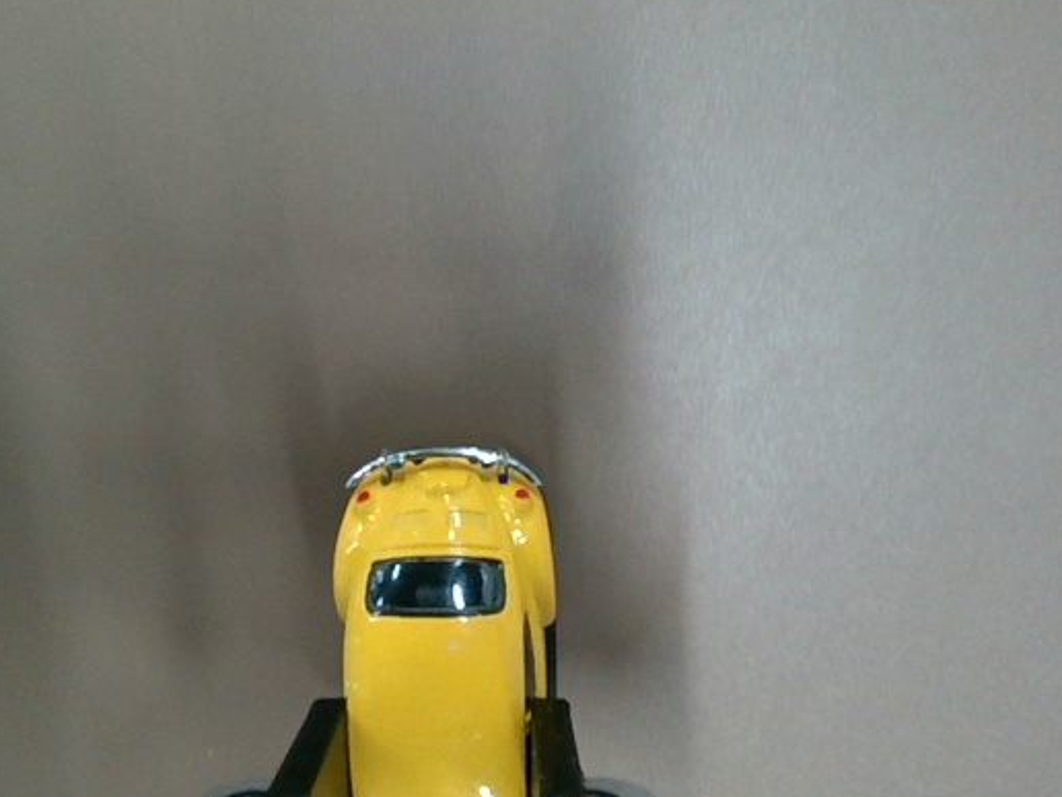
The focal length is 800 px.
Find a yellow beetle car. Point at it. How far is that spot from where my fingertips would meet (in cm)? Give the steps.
Where the fingertips would meet: at (437, 743), depth: about 16.4 cm
Yellow beetle car: at (443, 550), depth: about 14.8 cm
Ahead = object depth - fingertip depth = 14.8 - 16.4 = -1.6 cm
Right of the fingertips: about 0.2 cm
Down from the fingertips: about -4.2 cm
Total distance = sqrt(ahead^2 + right^2 + down^2) = sqrt((-1.6)^2 + 0.2^2 + (-4.2)^2) = 4.5 cm
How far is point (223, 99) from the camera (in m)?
0.17
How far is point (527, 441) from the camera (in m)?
0.17
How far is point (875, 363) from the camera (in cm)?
16.5
